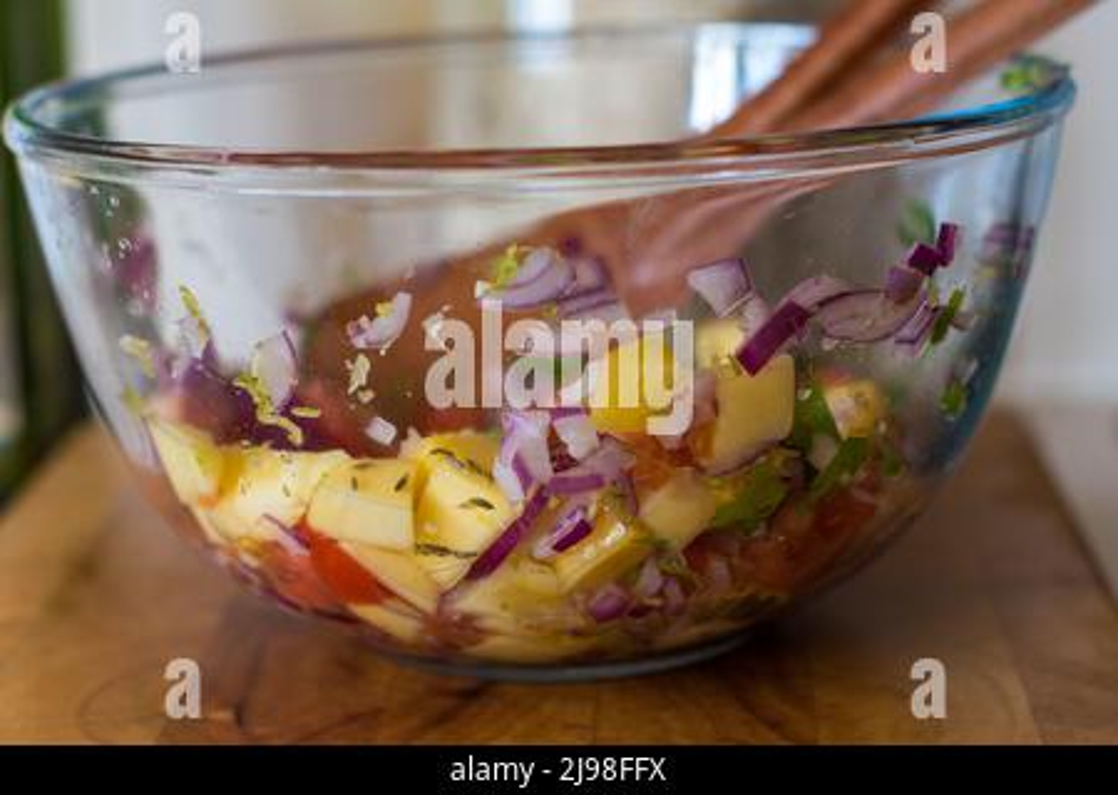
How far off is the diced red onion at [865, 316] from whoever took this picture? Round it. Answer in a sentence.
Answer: Its depth is about 56 cm.
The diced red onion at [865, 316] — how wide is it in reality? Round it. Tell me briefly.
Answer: Approximately 1 cm.
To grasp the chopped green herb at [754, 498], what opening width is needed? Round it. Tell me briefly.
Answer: About 1 cm.
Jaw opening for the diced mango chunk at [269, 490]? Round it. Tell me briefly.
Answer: The diced mango chunk at [269, 490]: about 2 cm.
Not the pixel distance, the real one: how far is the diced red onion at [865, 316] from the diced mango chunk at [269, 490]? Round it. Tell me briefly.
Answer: 13 cm or so.
